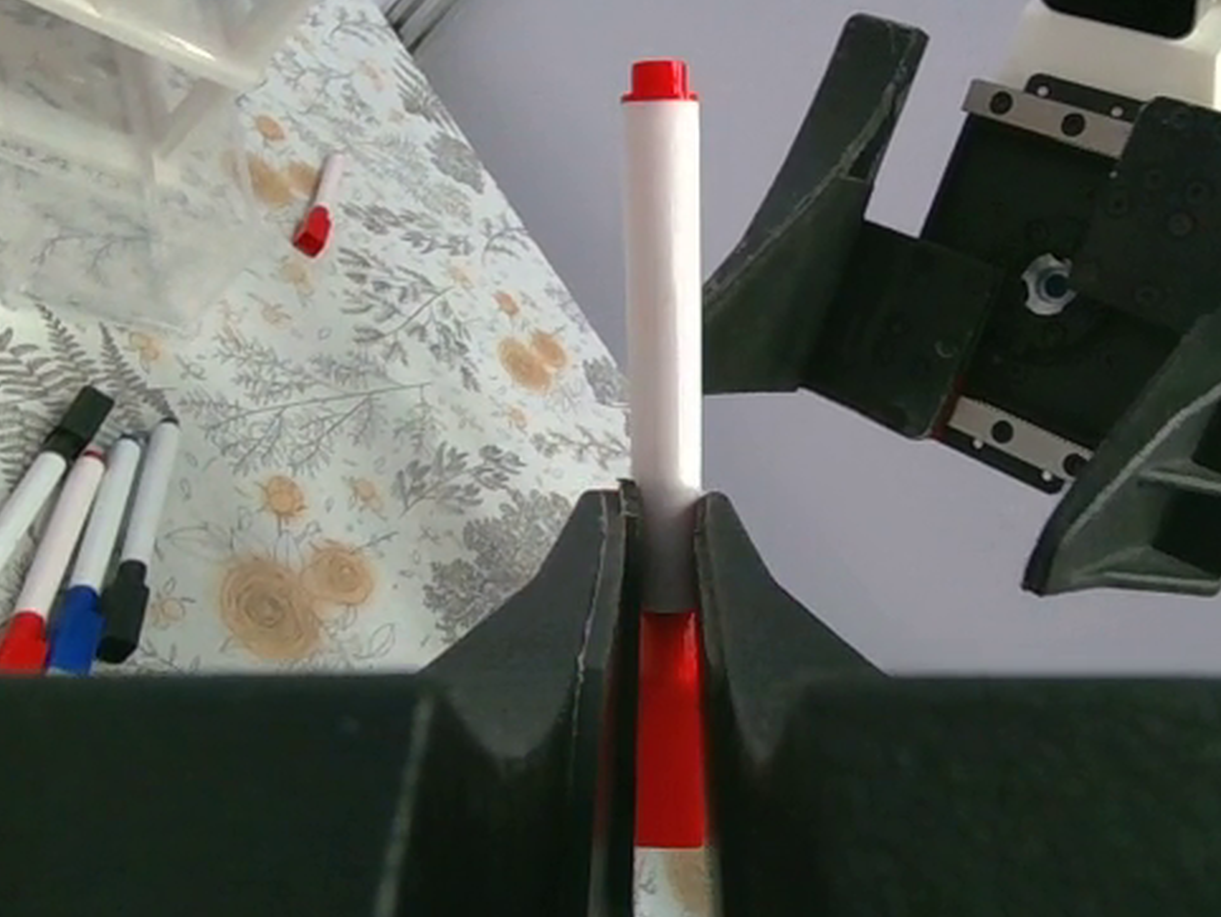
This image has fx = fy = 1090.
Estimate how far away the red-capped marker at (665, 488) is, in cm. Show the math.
Actual size ≈ 9.6 cm
Opposite edges: (660, 61), (670, 847)
Size in the image = √((670 - 660)² + (847 - 61)²) = 786 px
Depth = focal length × actual size / size in the image = 1090 × 9.6 / 786 = 13.3 cm
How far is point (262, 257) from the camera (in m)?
0.529
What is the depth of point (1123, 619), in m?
0.688
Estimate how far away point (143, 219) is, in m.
0.480
